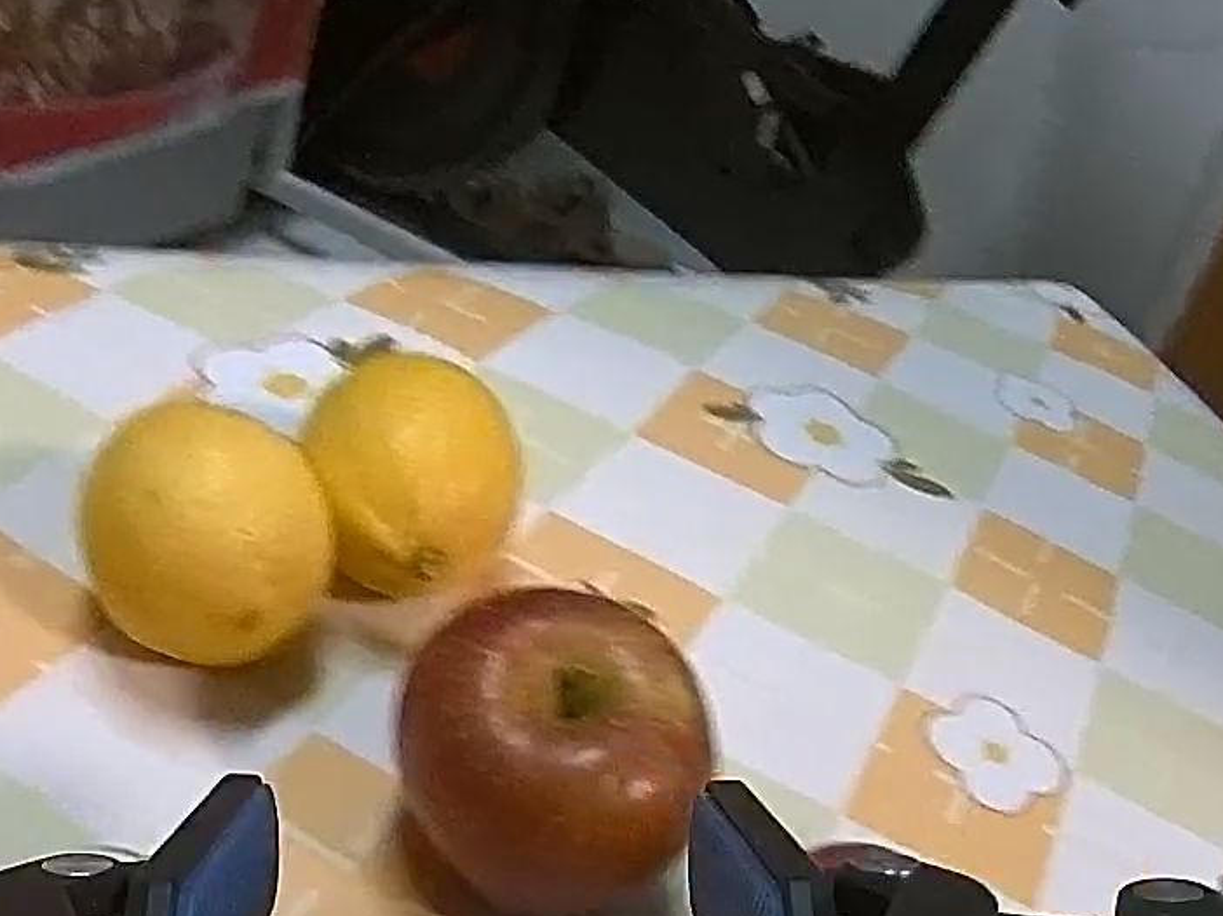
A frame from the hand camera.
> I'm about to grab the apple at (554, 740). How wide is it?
0.059 meters
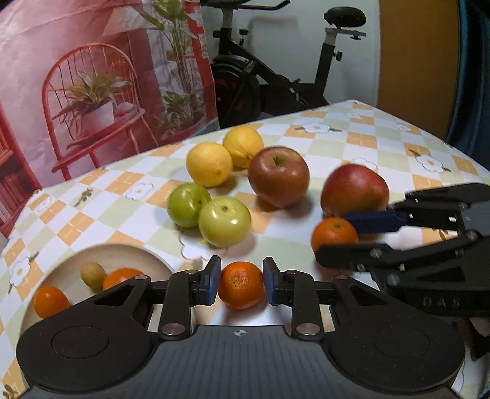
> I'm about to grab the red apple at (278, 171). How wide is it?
0.063 meters
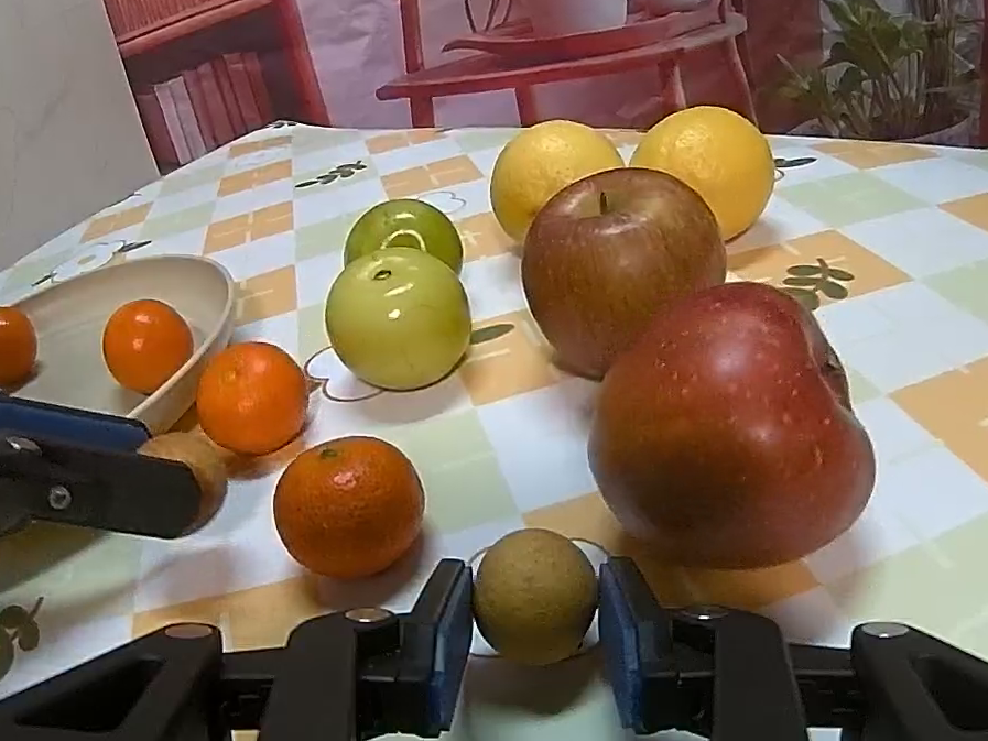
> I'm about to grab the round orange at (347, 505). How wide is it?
0.038 meters
